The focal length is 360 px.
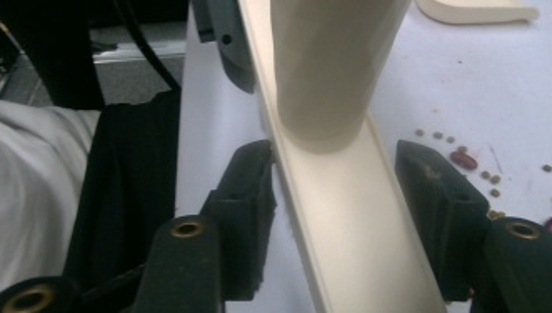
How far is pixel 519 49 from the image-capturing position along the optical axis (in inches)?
11.47

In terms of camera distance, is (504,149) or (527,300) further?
(504,149)

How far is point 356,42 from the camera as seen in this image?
73 mm

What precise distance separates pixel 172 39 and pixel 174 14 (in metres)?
0.128

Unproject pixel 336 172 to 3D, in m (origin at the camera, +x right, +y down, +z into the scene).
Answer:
(0.016, 0.004, 0.095)

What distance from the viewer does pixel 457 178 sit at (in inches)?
3.25

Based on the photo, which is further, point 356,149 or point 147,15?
point 147,15

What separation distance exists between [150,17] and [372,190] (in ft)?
4.832

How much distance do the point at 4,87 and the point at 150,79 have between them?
50.5cm

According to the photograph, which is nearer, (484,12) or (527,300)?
(527,300)

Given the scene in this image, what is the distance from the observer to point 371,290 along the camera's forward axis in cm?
7.9

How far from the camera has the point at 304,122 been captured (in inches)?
3.73

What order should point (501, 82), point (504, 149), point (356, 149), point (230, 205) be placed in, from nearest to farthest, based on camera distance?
point (230, 205)
point (356, 149)
point (504, 149)
point (501, 82)

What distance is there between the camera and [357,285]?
0.080 m

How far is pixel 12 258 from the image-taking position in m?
0.216

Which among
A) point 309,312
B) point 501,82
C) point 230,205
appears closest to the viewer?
point 230,205

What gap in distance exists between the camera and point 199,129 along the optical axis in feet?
0.843

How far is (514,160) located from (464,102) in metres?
0.057

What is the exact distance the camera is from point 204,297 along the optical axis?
0.181ft

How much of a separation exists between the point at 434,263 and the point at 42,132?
310 millimetres

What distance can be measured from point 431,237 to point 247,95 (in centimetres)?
20.8

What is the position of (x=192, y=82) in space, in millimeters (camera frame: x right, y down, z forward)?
(-63, -57, 285)

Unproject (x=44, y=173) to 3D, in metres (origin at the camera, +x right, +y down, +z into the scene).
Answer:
(-0.162, 0.012, 0.266)
